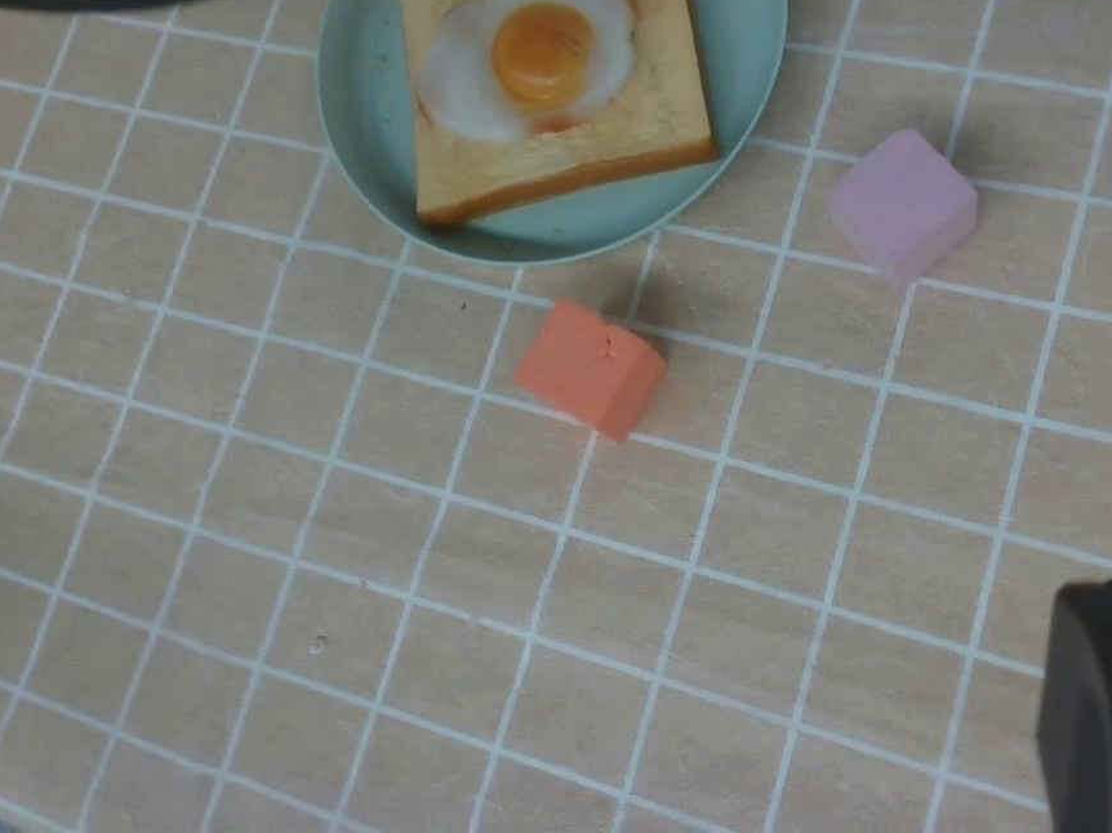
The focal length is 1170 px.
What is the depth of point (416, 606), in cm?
42.7
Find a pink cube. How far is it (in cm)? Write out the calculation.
Position in the image: (903, 199)
Opposite edges: (860, 160), (946, 255)
Size in the image = √((946 - 860)² + (255 - 160)²) = 128 px
Real size ≈ 4.4 cm
Distance from the camera = focal length × real size / size in the image = 1170 × 4.4 / 128 = 40.2 cm
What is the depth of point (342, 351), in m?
0.458
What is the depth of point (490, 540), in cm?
42.6
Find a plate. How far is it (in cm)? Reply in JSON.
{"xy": [565, 228], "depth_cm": 44.5}
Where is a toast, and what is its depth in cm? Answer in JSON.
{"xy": [645, 134], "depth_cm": 42.8}
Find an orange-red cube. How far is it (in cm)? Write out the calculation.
Position in the image: (594, 370)
Opposite edges: (536, 338), (648, 401)
Size in the image = √((648 - 536)² + (401 - 338)²) = 129 px
Real size ≈ 4.6 cm
Distance from the camera = focal length × real size / size in the image = 1170 × 4.6 / 129 = 41.7 cm
